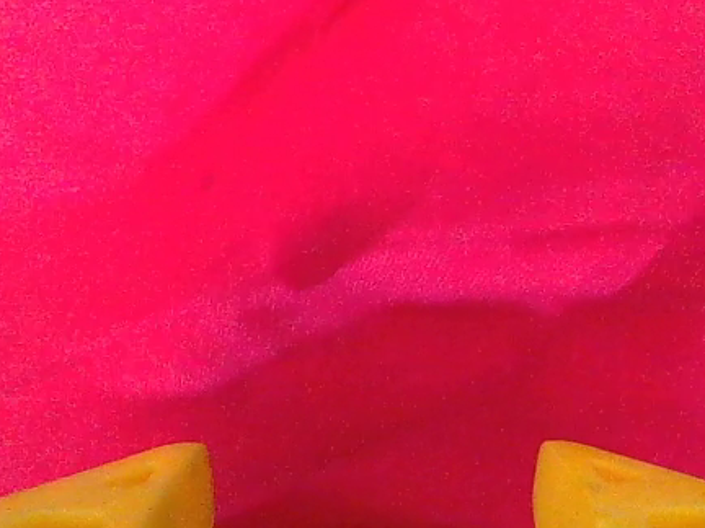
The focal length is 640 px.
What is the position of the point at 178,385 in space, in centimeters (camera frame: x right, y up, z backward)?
(-3.4, -2.4, -12.8)

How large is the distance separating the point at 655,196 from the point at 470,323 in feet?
0.13

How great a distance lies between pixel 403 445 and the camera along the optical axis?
0.12 m

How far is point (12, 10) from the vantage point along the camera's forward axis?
122 mm

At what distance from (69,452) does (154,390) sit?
0.079 ft

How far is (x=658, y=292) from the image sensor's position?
4.54 inches

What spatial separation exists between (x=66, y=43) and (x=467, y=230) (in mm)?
85

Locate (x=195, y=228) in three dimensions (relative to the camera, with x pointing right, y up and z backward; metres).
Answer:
(-0.030, 0.007, -0.124)

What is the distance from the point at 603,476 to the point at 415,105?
69 millimetres

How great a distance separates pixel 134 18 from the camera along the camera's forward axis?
0.12m

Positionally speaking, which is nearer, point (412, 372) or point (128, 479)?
point (128, 479)

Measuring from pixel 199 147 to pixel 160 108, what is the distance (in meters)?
0.01

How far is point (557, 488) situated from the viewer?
85mm

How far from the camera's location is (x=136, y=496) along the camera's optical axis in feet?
0.25

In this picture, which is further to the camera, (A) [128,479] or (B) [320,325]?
(B) [320,325]

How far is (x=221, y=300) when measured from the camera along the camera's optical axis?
0.12 m

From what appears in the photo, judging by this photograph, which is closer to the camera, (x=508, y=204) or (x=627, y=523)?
(x=627, y=523)

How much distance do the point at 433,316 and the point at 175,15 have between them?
0.244ft

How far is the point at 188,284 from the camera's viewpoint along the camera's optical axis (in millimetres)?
124

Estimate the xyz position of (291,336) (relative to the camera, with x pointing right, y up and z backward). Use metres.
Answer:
(-0.012, -0.014, -0.124)

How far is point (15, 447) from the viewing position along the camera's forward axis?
0.446 feet
